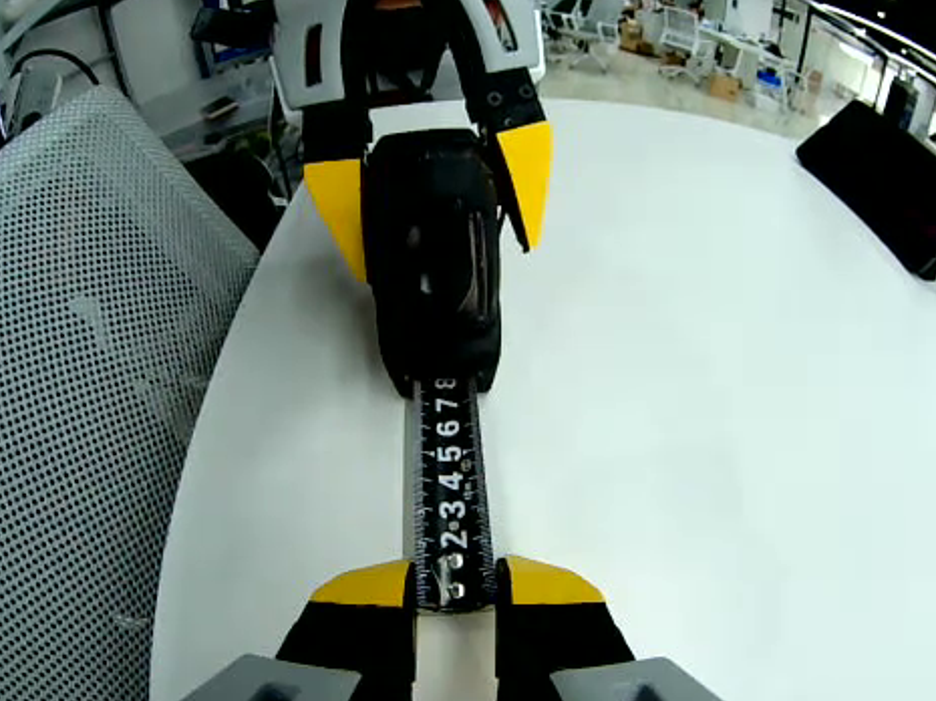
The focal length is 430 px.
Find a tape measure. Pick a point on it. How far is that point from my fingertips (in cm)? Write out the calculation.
Where the fingertips would meet: at (470, 543), depth ~ 12.5 cm
Tape measure: at (455, 579), depth ~ 11.0 cm
Forward = object depth - fingertip depth = 11.0 - 12.5 = -1.5 cm
Right of the fingertips ~ -0.5 cm
Down from the fingertips ~ 0.4 cm
Straight-line distance = sqrt(forward**2 + right**2 + down**2) = sqrt((-1.5)**2 + (-0.5)**2 + 0.4**2) = 1.6 cm
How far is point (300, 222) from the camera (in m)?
0.26
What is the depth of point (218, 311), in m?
0.23
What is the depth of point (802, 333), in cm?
17.8
